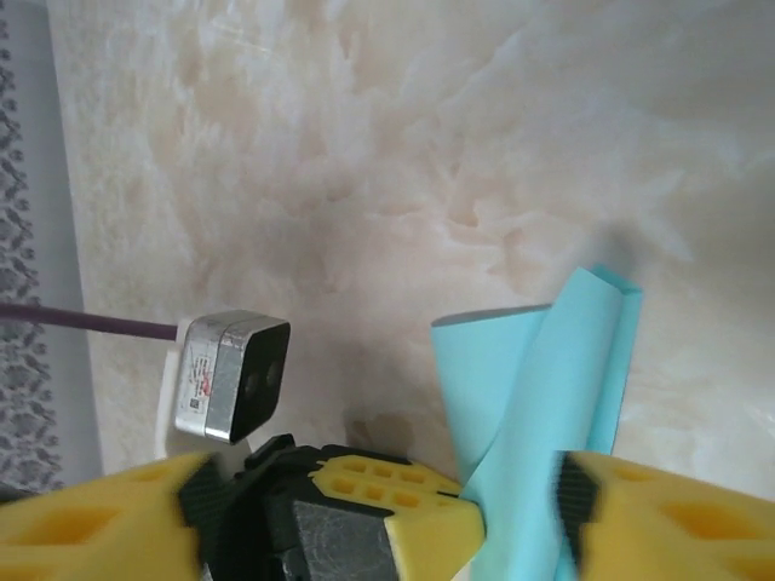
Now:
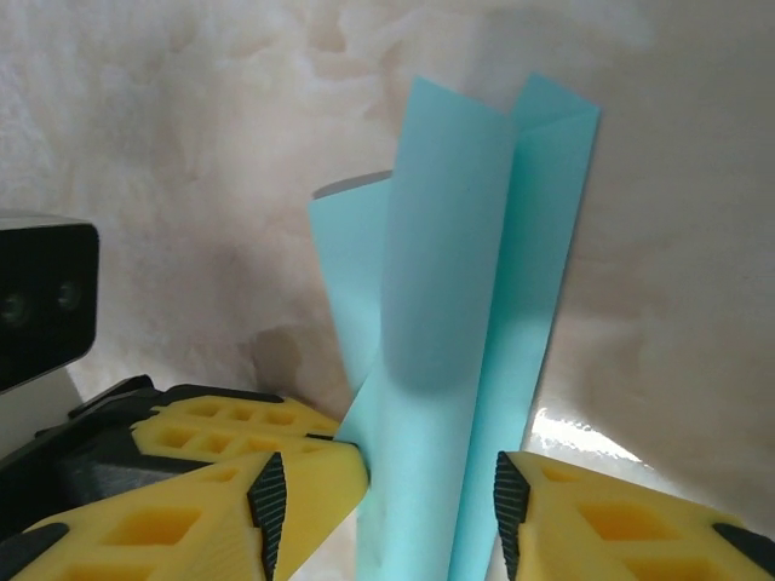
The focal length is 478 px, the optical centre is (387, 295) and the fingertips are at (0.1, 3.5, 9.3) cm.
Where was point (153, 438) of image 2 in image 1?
[328, 485]
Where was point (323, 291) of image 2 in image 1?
[441, 388]
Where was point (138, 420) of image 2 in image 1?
[311, 470]
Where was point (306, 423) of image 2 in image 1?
[434, 482]
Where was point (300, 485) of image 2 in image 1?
[438, 533]
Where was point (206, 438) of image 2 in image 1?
[365, 488]
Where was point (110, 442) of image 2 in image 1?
[298, 485]
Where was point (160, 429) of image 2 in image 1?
[330, 478]
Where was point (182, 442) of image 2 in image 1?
[349, 490]
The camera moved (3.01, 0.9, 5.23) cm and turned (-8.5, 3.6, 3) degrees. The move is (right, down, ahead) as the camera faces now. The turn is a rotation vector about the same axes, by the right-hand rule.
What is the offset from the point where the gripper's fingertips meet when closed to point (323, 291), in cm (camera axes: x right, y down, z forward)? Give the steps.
Match in image 1: (441, 388)
Lens distortion: small
With the camera's turn undone = (441, 388) rotated by (8.5, -3.6, -3) degrees = (413, 314)
Shift in x = 413 − 323 = 90 px
Pixels from centre = 413 − 387 = 26 px
Depth = (focal length × move right − pixels from centre × move ahead) / shift = (478 × 3.01 − 26 × 5.23) / 90 = (1438.78 − 135.98) / 90 = 1302.8 / 90 = 14.5 cm
Right of the camera = (x − centre x) × depth / focal length = (323 − 387) × 14.5 / 478 = -1.9 cm
Down from the camera = (y − centre y) × depth / focal length = (291 − 295) × 14.5 / 478 = -0.1 cm
Offset = (right, down, depth) − fingertips = (-1.9, -0.1, 14.5) − (0.1, 3.5, 9.3) = (-2.0, -3.6, 5.2) cm
If I closed now, would that point be between the fingertips? no
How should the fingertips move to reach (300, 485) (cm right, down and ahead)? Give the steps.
Match in image 1: (438, 533)
Lens distortion: small
With the camera's turn undone = (438, 533) rotated by (8.5, -3.6, -3) degrees = (415, 447)
Shift in x = 415 − 300 = 115 px
Pixels from centre = 415 − 387 = 28 px
Depth = (focal length × move right − pixels from centre × move ahead) / shift = (478 × 3.01 − 28 × 5.23) / 115 = (1438.78 − 146.44) / 115 = 1292.34 / 115 = 11.2 cm
Right of the camera = (x − centre x) × depth / focal length = (300 − 387) × 11.2 / 478 = -2.0 cm
Down from the camera = (y − centre y) × depth / focal length = (485 − 295) × 11.2 / 478 = 4.5 cm
Offset = (right, down, depth) − fingertips = (-2.0, 4.5, 11.2) − (0.1, 3.5, 9.3) = (-2.1, 1.0, 1.9) cm
If I closed now, would that point be between the fingertips? maybe
